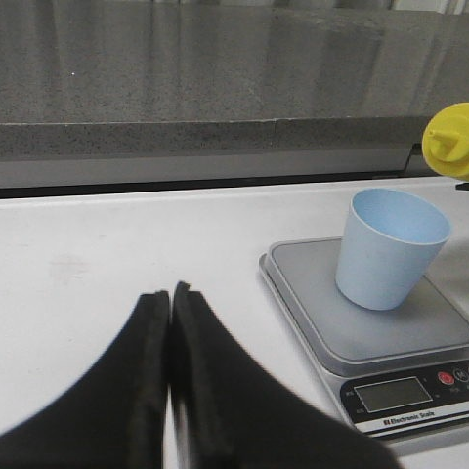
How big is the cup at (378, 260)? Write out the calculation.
Real size ≈ 10.0 cm
Opposite edges: (357, 303), (412, 194)
Apparent size = √((412 − 357)² + (303 − 194)²) = 122 px
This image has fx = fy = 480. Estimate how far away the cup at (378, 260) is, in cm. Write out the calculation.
Depth = focal length × real size / apparent size = 480 × 10.0 / 122 = 39.3 cm
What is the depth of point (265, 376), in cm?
7.9
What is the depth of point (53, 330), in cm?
41.2
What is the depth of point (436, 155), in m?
0.393
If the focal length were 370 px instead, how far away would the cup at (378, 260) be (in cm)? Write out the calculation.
Depth = focal length × real size / apparent size = 370 × 10.0 / 122 = 30.3 cm
